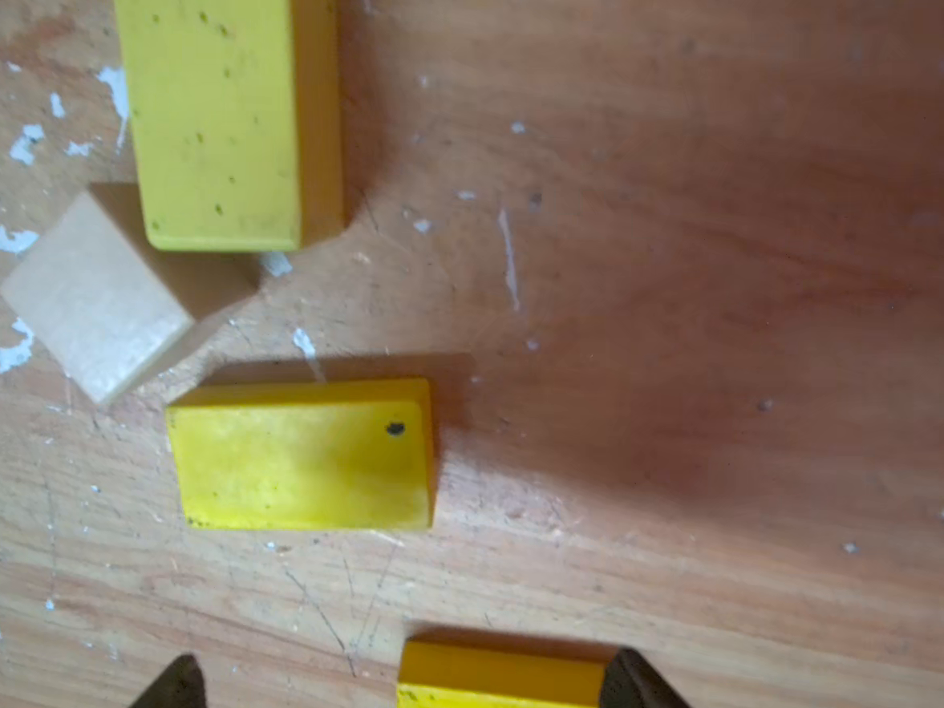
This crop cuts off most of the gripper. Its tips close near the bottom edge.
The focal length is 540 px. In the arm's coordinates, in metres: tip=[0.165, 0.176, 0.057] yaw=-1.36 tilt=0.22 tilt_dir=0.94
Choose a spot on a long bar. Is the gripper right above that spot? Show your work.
Long bar: pixel (231, 74)
Going straight down, the gripper lands at: (442, 531)
Error right in the picture ≈ -0.033 m
Error up in the picture ≈ 0.094 m
Picture right, in the arm's axes = (cos(yaw), sin(yaw)) = (cos(-1.36), sin(-1.36)) = (0.209, -0.978)
Picture up, in the arm's axes = (-sin(yaw), cos(yaw)) = (0.978, 0.209)
Move = error right × picture right + error up × picture up = -0.033 × (0.209, -0.978) + 0.094 × (0.978, 0.209) = (0.085, 0.052) m
Goal = tip + move = (0.165, 0.176) + (0.085, 0.052) = (0.250, 0.228) m
Distance to move = √(0.085² + 0.052²) = 0.100 m
Lined up (within 0.02 m)? 0.100 ≥ 0.02, so no
